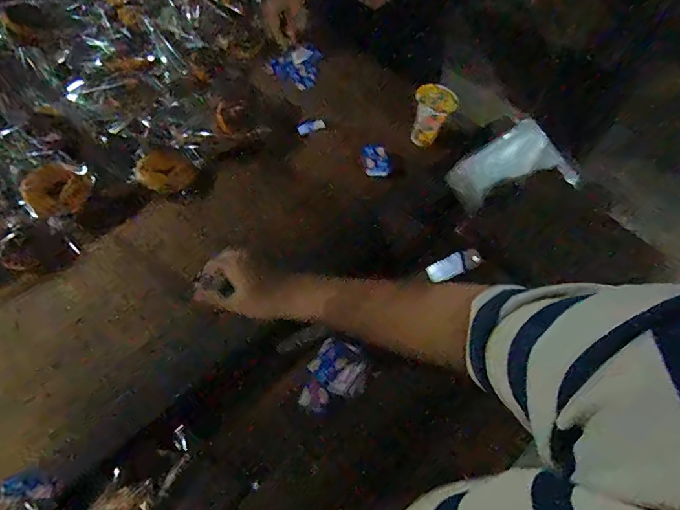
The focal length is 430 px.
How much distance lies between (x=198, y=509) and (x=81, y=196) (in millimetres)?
511

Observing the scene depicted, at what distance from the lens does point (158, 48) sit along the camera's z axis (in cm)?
92.6

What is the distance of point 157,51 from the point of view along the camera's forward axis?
929mm

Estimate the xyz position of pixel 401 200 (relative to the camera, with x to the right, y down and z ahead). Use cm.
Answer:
(10.9, -9.6, 76.7)

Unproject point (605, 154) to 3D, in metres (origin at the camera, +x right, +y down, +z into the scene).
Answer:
(0.315, -0.119, 0.514)

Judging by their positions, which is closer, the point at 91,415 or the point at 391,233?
the point at 91,415

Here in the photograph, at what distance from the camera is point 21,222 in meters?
0.682

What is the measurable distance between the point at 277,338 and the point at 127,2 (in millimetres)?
932

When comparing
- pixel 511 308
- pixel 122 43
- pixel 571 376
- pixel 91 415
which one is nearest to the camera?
pixel 571 376

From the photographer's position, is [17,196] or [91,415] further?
[17,196]

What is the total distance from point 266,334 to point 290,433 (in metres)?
0.138

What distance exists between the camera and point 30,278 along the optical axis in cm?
66.4

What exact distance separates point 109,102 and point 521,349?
2.698ft

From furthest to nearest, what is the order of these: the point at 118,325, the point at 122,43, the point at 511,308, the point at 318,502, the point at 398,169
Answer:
the point at 122,43 → the point at 398,169 → the point at 118,325 → the point at 318,502 → the point at 511,308

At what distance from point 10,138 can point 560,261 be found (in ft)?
2.928

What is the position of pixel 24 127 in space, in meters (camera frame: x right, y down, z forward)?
(-0.523, -0.212, 0.721)

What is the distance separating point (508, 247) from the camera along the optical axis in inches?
26.72

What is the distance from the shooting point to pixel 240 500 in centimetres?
49.1

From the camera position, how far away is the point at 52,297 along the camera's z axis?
0.656m

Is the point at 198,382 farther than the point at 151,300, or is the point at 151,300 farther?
the point at 151,300

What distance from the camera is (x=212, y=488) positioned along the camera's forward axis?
1.601ft

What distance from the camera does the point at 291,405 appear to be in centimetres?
56.4

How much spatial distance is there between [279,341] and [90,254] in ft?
1.120
